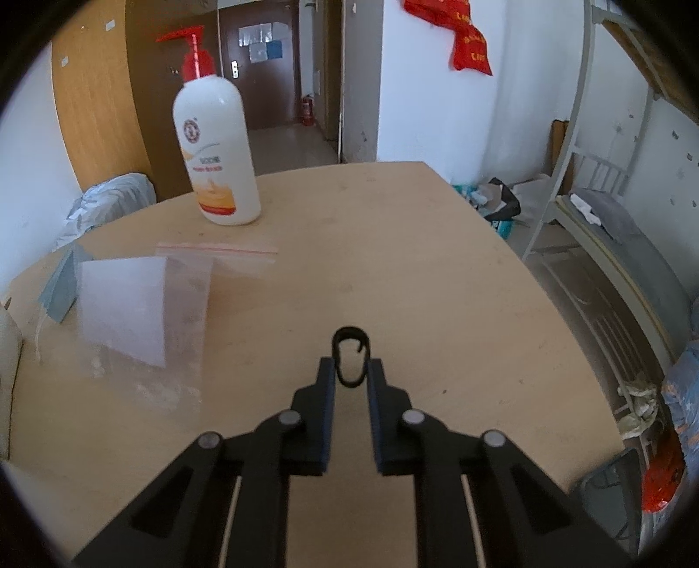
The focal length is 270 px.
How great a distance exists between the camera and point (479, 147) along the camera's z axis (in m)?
1.34

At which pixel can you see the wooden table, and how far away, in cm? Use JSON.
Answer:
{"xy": [415, 271], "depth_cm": 19.8}

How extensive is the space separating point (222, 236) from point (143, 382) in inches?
5.87

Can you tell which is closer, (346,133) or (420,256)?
(420,256)

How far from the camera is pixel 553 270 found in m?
1.19

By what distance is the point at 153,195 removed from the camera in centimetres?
111.2

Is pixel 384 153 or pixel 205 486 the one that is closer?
pixel 205 486

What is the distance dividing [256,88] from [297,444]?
3942 mm

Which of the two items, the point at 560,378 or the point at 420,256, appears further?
the point at 420,256

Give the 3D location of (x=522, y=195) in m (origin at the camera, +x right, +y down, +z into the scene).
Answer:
(1.114, -0.658, 1.380)

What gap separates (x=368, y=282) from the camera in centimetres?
19.0

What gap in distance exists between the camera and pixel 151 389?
13.0cm

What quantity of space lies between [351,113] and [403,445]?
194.0 centimetres

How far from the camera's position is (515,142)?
1323 millimetres

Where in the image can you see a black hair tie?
(350, 361)

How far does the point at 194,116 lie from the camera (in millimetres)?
149

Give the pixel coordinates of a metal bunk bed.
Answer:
(611, 227)

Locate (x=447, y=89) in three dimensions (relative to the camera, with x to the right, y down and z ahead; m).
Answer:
(0.511, -1.100, 1.027)

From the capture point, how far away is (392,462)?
0.06m

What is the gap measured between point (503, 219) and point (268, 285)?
5.072ft
